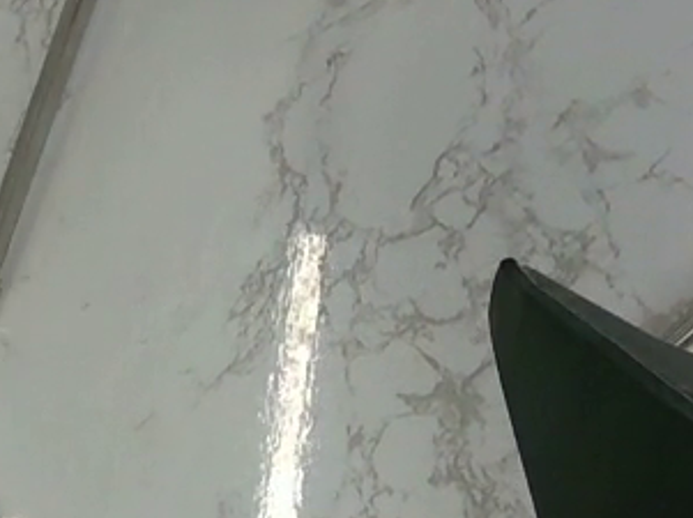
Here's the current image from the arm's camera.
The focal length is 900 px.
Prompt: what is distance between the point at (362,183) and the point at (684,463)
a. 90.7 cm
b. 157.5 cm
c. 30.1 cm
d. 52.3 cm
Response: c

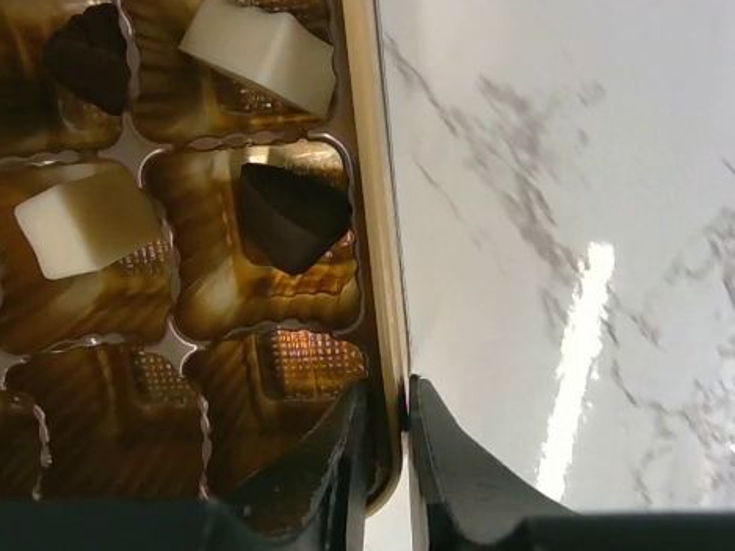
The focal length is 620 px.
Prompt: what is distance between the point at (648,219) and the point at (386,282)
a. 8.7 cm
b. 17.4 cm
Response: a

